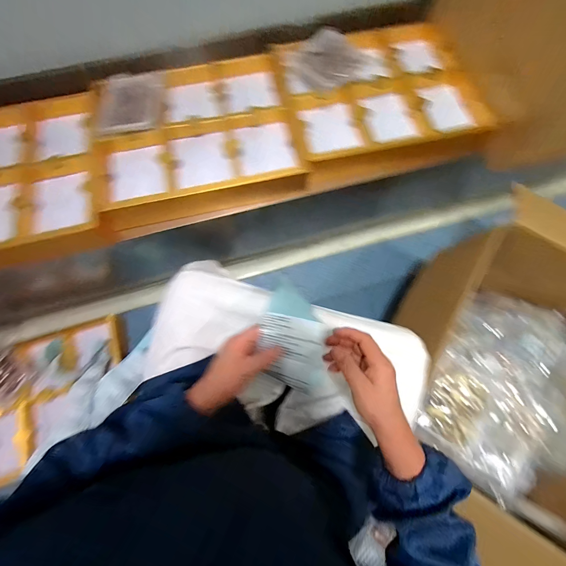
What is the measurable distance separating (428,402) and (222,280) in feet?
1.628

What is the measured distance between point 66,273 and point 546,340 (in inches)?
52.24

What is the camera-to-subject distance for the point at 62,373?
0.852 meters

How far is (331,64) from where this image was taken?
0.627 meters

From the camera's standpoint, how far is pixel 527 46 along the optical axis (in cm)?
57.2

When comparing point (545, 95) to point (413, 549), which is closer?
point (413, 549)

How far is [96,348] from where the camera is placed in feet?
2.836

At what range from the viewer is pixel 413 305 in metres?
0.699

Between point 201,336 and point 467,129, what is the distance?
726 millimetres

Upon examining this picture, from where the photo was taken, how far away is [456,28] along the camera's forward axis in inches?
25.31

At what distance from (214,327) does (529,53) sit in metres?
0.881

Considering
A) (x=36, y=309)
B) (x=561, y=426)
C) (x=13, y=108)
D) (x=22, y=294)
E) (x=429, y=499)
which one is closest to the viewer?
(x=429, y=499)

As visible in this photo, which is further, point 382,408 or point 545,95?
point 545,95

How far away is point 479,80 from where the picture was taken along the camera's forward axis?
0.635 metres

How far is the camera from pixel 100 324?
0.885m

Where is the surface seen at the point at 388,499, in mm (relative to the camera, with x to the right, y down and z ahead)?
(118, 242, 297)

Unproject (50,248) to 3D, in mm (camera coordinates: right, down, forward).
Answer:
(-512, -75, 585)

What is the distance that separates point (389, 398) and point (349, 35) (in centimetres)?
84.0

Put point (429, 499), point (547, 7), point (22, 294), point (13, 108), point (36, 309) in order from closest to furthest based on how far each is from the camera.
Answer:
1. point (429, 499)
2. point (547, 7)
3. point (13, 108)
4. point (22, 294)
5. point (36, 309)

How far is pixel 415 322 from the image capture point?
62.7 centimetres

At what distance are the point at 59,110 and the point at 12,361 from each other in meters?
0.746

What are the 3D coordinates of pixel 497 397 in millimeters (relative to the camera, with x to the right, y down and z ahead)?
(431, 231, 536)

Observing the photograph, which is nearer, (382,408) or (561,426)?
(382,408)
